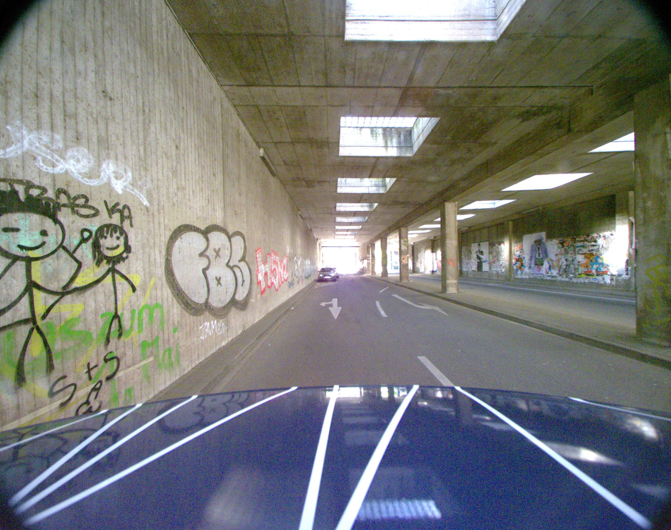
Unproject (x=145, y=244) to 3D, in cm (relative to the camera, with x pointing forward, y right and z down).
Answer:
(266, -217, -26)

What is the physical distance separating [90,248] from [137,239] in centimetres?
54

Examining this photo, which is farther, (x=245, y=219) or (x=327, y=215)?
(x=327, y=215)

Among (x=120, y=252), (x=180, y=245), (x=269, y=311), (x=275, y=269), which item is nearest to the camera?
(x=120, y=252)

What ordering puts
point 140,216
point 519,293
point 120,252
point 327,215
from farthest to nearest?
point 327,215 > point 519,293 > point 140,216 > point 120,252

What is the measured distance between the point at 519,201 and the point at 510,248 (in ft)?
18.9

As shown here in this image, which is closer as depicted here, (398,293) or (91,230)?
(91,230)

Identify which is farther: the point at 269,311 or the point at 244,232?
the point at 269,311

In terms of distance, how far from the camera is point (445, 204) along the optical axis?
10.4 m

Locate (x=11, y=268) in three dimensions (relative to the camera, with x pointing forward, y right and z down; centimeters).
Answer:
(156, -215, 1)

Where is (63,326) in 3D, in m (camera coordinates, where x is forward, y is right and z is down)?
(1.85, -2.15, 0.46)

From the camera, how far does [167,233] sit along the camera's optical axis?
9.92 feet

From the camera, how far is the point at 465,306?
8.00 m

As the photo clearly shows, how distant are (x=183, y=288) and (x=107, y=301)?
113 cm

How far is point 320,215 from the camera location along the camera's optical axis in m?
15.5

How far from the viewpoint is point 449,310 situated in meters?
7.91

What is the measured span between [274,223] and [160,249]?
5.84 meters

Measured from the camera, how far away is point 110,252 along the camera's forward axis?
2.24 meters

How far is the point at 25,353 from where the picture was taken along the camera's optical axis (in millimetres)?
1636

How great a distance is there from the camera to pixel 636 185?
382 centimetres

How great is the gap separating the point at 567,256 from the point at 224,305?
17.9 m

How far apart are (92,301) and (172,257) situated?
3.67 ft

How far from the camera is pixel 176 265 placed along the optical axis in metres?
3.18
